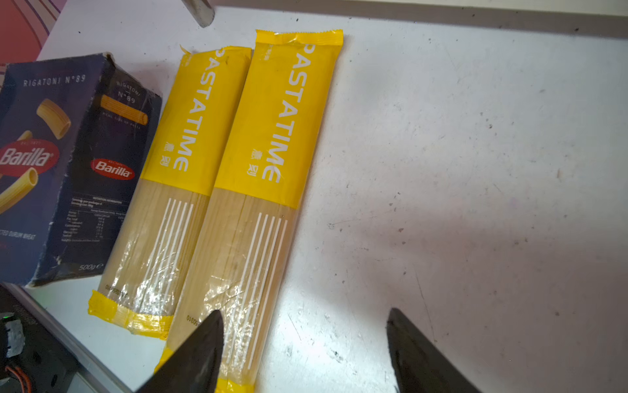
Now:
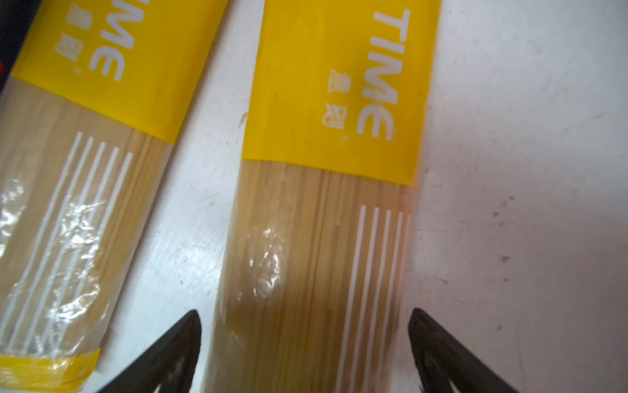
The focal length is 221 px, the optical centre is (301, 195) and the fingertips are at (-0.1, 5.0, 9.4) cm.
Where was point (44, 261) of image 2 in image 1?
[156, 263]
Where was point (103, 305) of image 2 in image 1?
[181, 287]
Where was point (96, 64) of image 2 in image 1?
[176, 165]
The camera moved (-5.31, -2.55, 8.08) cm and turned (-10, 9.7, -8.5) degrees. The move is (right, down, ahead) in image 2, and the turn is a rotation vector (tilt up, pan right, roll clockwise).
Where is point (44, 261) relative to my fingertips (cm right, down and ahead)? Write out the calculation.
In image 1: (156, 263)
Lens distortion: small
With the camera's turn undone = (156, 263) rotated by (10, -9.7, 8.5) degrees = (94, 202)
Shift in y = 202 - 261 = -59 px
Pixels from centre = 202 - 195 = 7 px
Depth = (focal length * move down - pixels from centre * move ahead) / shift = (221 * (-2.55) - 7 * 8.08) / (-59) = (-563.55 - 56.56) / (-59) = -620.11 / (-59) = 10.5 cm
Right of the camera ~ -12.3 cm
Down from the camera ~ 2.9 cm
Offset = (right, down, depth) - fingertips = (-12.3, 2.9, 10.5) - (-0.1, 5.0, 9.4) = (-12.2, -2.1, 1.1) cm
If I closed now, would that point be between the fingertips? no
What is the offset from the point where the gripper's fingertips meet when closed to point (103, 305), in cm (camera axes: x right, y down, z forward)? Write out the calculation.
In image 1: (181, 287)
Lens distortion: small
With the camera's turn undone = (181, 287) rotated by (10, -9.7, 8.5) degrees = (124, 230)
Shift in y = 230 - 305 = -75 px
Pixels from centre = 230 - 195 = 35 px
Depth = (focal length * move down - pixels from centre * move ahead) / shift = (221 * (-2.55) - 35 * 8.08) / (-75) = (-563.55 - 282.8) / (-75) = -846.35 / (-75) = 11.3 cm
Right of the camera ~ -10.2 cm
Down from the camera ~ 5.3 cm
Offset = (right, down, depth) - fingertips = (-10.2, 5.3, 11.3) - (-0.1, 5.0, 9.4) = (-10.1, 0.3, 1.9) cm
If I closed now, would that point be between the fingertips? no
